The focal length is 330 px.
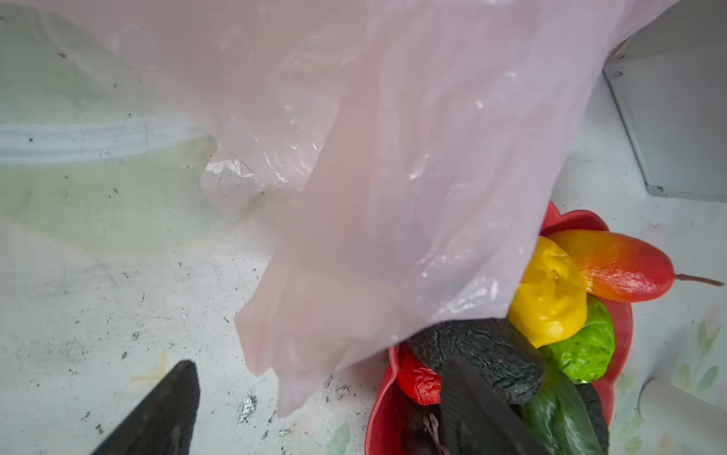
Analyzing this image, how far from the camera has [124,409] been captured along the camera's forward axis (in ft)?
0.625

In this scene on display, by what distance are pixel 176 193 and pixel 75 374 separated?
0.352 feet

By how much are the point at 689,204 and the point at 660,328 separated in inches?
5.67

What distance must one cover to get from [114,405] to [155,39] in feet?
0.642

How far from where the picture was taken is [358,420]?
272mm

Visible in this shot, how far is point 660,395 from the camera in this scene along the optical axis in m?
0.459

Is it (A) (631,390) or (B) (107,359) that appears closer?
(B) (107,359)

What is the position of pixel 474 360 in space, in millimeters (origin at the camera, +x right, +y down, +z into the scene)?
(62, 70, 210)

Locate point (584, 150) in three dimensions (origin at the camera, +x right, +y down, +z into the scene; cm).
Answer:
(21.0, -7.2, 34.6)

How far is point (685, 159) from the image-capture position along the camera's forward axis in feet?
1.183

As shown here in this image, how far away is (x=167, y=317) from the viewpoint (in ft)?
0.629

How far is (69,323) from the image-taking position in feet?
0.552

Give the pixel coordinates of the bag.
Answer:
[295, 368]

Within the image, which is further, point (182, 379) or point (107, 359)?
point (107, 359)

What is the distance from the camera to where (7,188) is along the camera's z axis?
5.66 inches

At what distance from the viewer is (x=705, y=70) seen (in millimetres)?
299

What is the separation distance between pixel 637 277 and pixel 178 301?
0.304 m

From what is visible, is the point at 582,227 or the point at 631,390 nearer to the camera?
the point at 582,227
